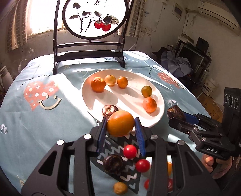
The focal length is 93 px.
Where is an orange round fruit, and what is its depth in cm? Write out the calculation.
Position in the image: (120, 123)
Endpoints: (110, 135), (130, 113)
Span in the image = sqrt((130 - 110)^2 + (135 - 113)^2) = 30 px
Actual span ≈ 3.8 cm
Depth = focal length * actual span / span in the image = 93 * 3.8 / 30 = 11.8 cm
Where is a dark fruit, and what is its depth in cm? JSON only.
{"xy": [114, 163], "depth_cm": 13.8}
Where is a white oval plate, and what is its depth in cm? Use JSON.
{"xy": [132, 75], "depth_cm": 36.7}
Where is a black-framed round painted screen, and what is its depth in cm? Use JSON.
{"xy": [93, 18], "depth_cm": 29.2}
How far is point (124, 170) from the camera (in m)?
0.14
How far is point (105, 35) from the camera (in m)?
0.36
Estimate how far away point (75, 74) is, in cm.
32.5
